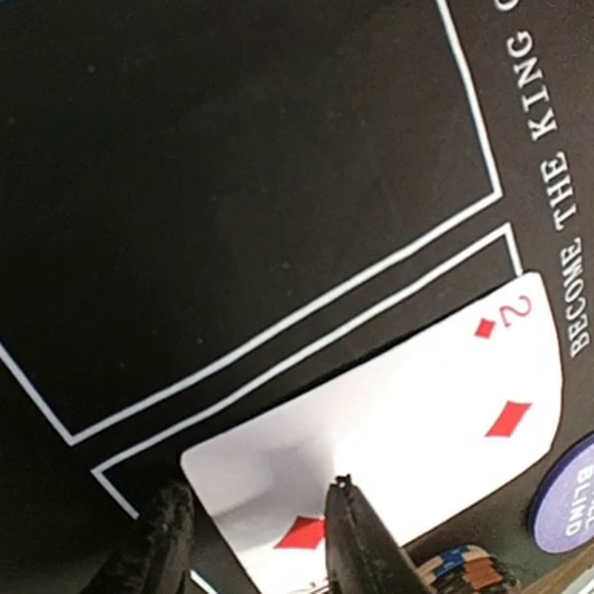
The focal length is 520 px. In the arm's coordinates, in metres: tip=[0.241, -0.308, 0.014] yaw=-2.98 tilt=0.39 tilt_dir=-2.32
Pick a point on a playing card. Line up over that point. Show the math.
Playing card: pixel (432, 425)
Spot straight below the gripper: (255, 499)
Gap right in the picture ≈ 0.040 m
Gap up in the picture ≈ 0.010 m
Picture right, in the arm's axes = (cos(yaw), sin(yaw)) = (cos(-2.98), sin(-2.98)) = (-0.987, -0.161)
Picture up, in the arm's axes = (-sin(yaw), cos(yaw)) = (0.161, -0.987)
Move = gap right × picture right + gap up × picture up = 0.040 × (-0.987, -0.161) + 0.010 × (0.161, -0.987) = (-0.038, -0.016) m
Goal = tip + move = (0.241, -0.308) + (-0.038, -0.016) = (0.203, -0.324) m
Distance to move = √((-0.038)² + (-0.016)²) = 0.041 m
Lined up before moving (within 0.02 m)? 0.041 ≥ 0.02, so no
